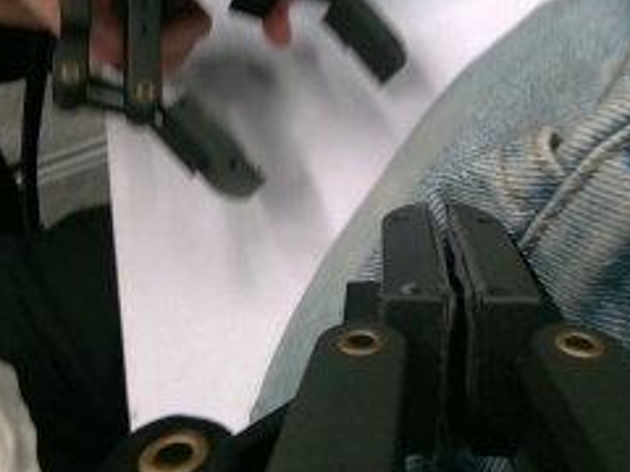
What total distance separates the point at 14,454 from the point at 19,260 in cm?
14.1

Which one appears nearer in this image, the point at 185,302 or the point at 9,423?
the point at 185,302

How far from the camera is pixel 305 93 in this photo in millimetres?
283

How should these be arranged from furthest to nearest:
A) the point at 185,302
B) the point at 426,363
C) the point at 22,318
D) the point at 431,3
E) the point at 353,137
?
the point at 22,318, the point at 431,3, the point at 353,137, the point at 185,302, the point at 426,363

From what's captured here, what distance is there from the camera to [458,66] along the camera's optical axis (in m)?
0.268

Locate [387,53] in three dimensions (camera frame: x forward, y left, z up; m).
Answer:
(0.235, -0.031, 0.077)

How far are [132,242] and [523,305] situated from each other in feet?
0.680

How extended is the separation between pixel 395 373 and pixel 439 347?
0.015 metres

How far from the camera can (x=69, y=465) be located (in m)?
0.289

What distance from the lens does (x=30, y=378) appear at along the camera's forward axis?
0.314 meters

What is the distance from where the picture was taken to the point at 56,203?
114.5 cm

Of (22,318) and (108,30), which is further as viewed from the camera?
(22,318)

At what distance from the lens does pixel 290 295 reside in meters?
0.219

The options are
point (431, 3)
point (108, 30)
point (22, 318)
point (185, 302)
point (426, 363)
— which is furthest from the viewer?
point (22, 318)

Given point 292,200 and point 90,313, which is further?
point 90,313

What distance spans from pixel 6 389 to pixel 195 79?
17.3 cm

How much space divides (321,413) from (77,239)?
33.6 centimetres

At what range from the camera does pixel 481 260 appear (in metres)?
0.086

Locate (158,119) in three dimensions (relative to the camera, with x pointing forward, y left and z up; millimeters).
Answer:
(202, 53, 41)

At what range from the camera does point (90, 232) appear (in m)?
0.368

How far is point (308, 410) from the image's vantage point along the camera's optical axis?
0.205 feet

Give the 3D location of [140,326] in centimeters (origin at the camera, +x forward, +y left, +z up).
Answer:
(22.8, 6.5, -3.4)

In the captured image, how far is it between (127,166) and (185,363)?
0.113 m
